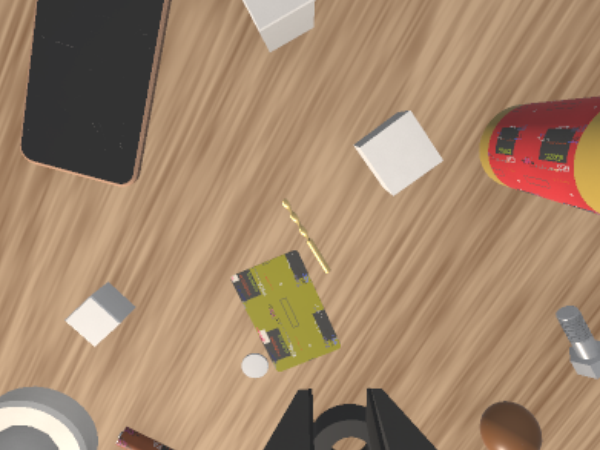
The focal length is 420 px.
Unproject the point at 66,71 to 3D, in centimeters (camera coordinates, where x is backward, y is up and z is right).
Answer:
(-27.1, 9.7, -14.7)

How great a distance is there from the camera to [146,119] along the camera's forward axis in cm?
27.8

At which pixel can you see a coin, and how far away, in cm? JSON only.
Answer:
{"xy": [255, 364], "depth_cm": 32.3}

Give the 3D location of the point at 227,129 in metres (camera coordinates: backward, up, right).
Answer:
(-0.285, 0.064, -0.048)

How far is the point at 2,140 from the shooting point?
0.29 meters

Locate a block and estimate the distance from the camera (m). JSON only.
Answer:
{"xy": [100, 314], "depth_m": 0.288}

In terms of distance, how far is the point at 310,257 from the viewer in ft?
1.00

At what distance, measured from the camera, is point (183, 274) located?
30.9 cm

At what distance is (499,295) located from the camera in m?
0.31

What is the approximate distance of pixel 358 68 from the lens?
0.27m

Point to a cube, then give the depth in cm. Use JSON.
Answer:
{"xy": [398, 152], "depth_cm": 25.0}

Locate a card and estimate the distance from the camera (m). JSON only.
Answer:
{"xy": [286, 311], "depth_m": 0.313}

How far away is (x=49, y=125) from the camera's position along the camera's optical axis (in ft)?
0.91

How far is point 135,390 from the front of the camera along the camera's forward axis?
0.33 metres
